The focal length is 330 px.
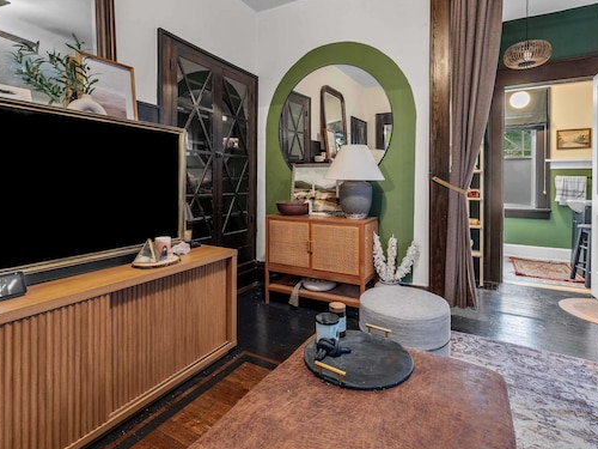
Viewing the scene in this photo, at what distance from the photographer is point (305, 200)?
3.36 m

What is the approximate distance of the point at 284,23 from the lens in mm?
3500

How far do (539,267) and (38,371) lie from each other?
18.0 ft

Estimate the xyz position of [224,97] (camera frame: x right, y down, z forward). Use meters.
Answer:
(-0.73, -1.26, 3.25)

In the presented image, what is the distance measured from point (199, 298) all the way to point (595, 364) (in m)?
2.54

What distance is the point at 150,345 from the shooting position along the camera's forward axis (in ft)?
5.98

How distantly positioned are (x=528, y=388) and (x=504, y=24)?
375 cm

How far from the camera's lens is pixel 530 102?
500 cm

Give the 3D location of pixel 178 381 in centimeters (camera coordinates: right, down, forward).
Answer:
(-69, 90, 194)

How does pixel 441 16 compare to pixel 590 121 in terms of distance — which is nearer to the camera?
pixel 441 16

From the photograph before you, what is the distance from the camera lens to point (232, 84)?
335 centimetres

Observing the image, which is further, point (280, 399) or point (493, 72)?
point (493, 72)

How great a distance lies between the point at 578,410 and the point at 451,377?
1.05 metres

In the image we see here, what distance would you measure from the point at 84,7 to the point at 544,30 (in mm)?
4282

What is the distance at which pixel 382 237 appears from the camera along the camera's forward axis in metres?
3.17

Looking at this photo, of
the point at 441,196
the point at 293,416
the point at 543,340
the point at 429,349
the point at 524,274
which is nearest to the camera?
the point at 293,416

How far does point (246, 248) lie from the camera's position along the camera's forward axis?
3.64 meters

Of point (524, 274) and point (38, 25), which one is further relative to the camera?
point (524, 274)

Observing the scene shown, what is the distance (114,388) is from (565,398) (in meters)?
2.33

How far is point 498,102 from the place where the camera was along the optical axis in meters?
3.57

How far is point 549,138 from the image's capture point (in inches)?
195

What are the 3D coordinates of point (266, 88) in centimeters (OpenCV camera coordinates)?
(-36, -151, 363)

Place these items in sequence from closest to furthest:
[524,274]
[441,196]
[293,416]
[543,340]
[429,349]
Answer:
[293,416]
[429,349]
[543,340]
[441,196]
[524,274]
